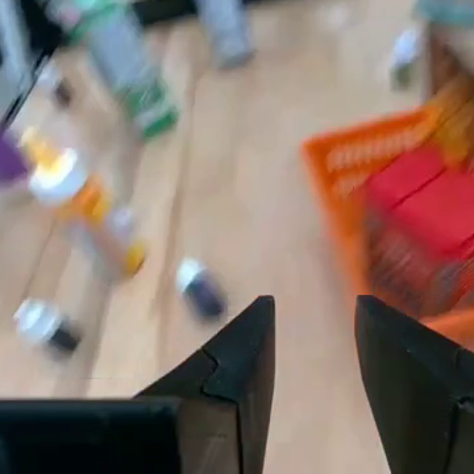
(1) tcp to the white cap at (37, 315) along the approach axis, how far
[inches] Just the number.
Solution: 5.2
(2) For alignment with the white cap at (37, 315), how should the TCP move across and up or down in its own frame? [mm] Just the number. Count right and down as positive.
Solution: -155, 80
